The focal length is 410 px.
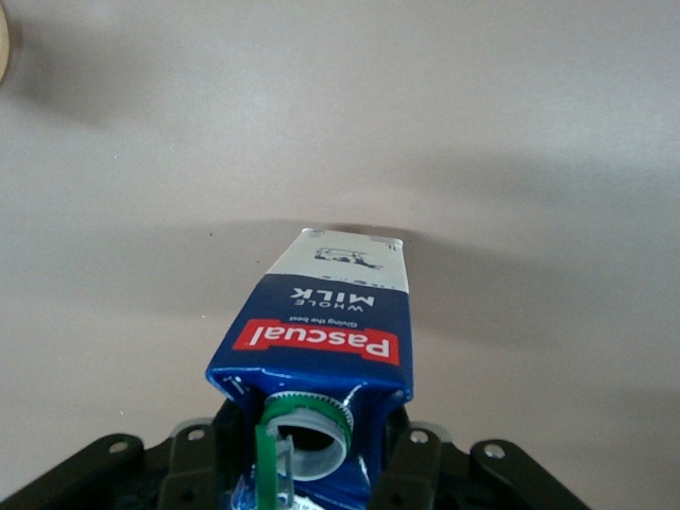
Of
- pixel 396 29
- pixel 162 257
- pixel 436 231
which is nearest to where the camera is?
pixel 396 29

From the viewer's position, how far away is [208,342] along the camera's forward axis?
1.315 ft

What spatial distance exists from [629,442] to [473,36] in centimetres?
39.8

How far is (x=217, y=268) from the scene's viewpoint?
0.380 m

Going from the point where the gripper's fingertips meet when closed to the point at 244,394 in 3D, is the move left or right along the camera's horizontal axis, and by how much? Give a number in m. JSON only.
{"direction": "left", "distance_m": 0.022}

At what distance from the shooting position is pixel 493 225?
349 millimetres

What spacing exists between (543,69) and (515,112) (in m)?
0.036

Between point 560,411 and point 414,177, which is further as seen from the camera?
point 560,411

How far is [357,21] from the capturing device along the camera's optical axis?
31.5 cm

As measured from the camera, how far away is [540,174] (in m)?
0.335

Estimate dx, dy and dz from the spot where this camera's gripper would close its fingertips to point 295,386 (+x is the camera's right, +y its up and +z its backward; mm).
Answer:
(-5, 22, 35)

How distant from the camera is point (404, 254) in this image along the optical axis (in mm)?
362

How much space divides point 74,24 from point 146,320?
26.0 cm

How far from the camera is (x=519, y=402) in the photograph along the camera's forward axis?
0.392m

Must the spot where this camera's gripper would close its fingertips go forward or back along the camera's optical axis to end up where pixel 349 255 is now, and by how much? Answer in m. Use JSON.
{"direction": "forward", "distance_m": 0.080}

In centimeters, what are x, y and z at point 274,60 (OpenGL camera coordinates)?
(-5.5, 16.0, -32.8)

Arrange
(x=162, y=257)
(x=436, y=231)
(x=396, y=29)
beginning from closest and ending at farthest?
(x=396, y=29)
(x=436, y=231)
(x=162, y=257)

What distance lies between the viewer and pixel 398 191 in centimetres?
34.8

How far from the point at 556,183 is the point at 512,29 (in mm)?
124

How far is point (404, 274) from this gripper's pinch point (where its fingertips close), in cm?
9.4

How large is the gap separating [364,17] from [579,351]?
0.340 meters

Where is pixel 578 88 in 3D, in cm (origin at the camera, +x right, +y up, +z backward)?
(18.2, 13.2, -31.6)

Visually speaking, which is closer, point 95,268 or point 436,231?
point 436,231

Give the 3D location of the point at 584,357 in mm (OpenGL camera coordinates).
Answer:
(221, -90, -374)

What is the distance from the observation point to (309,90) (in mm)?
332

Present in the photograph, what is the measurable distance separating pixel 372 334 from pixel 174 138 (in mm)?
281

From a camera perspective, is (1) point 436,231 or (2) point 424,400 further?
(2) point 424,400
